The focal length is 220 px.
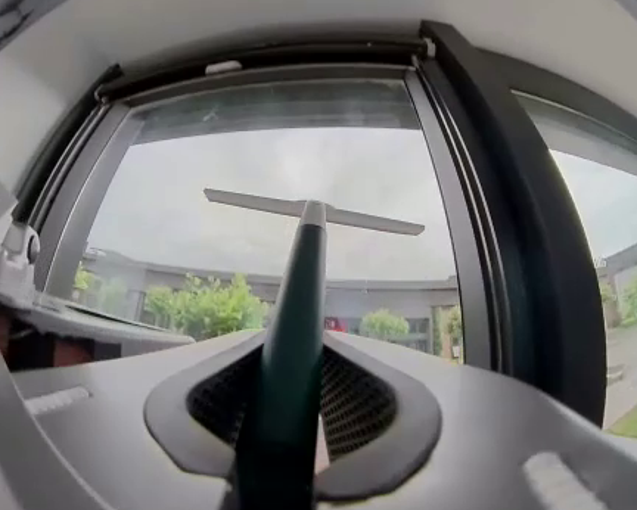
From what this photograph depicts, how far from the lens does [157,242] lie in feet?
1.200

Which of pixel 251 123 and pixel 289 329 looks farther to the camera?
pixel 251 123

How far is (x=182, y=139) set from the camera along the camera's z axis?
41.7cm

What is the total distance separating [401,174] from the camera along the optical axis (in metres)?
0.359

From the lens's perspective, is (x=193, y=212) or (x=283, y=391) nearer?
(x=283, y=391)

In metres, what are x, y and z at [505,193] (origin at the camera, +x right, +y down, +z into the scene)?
(0.223, -0.064, 0.217)

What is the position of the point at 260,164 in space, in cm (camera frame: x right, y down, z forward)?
(-11.0, -17.0, 38.7)

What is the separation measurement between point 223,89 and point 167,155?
228 mm

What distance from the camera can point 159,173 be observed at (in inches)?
15.77

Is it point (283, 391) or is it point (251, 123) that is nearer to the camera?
point (283, 391)

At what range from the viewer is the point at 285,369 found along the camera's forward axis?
8.1 cm

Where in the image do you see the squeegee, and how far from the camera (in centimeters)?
(304,276), 11.0 centimeters

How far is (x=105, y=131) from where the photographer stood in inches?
15.61

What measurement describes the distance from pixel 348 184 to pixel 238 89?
0.393 metres

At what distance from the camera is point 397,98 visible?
1.303ft

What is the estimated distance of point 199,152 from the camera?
405 mm

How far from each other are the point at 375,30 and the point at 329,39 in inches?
6.96
